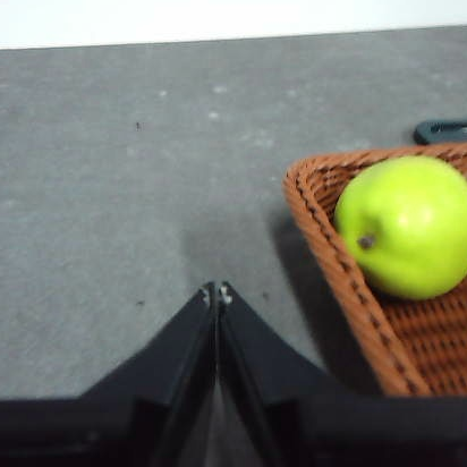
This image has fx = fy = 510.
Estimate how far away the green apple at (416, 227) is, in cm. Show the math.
Physical size ≈ 7.2 cm
Endpoints: (370, 167), (459, 283)
Size in the image = sqrt((459 - 370)^2 + (283 - 167)^2) = 146 px
Depth = focal length * physical size / size in the image = 510 * 7.2 / 146 = 25.2 cm
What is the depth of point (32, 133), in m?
0.491
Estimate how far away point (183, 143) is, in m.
0.471
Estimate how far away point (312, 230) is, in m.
0.251
